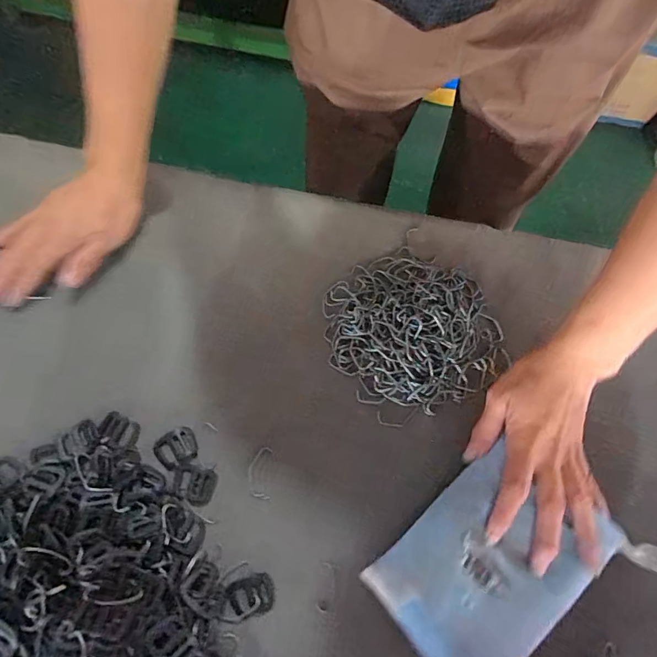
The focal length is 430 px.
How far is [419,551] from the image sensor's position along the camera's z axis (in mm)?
316

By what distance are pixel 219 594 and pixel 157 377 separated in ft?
0.578

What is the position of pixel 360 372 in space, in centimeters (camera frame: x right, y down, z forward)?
(2.7, 3.8, 37.7)

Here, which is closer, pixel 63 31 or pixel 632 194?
pixel 632 194

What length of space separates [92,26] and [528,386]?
0.426m

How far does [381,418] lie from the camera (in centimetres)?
36.8

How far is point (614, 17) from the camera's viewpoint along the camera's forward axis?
1.284 feet

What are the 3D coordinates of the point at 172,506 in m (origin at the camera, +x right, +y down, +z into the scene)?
(-0.121, 0.138, 0.338)

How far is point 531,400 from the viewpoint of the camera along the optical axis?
0.328 metres

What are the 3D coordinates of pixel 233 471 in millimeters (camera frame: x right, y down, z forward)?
(-77, 116, 352)

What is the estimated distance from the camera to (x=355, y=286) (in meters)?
0.404

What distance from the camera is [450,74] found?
475 millimetres

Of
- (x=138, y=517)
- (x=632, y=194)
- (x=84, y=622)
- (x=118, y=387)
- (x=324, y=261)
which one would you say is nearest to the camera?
(x=84, y=622)

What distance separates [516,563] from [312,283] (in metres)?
0.274

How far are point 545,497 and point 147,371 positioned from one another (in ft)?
1.085

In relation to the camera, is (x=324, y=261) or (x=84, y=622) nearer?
(x=84, y=622)

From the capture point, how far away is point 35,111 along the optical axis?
1385 mm

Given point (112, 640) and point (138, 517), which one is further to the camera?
point (138, 517)

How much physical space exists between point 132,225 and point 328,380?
22.9 centimetres

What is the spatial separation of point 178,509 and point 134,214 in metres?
0.259

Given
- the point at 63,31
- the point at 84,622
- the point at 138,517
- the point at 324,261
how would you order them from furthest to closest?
the point at 63,31, the point at 324,261, the point at 138,517, the point at 84,622

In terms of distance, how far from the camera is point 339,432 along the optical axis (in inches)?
14.45

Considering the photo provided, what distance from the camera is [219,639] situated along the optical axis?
31.1 cm
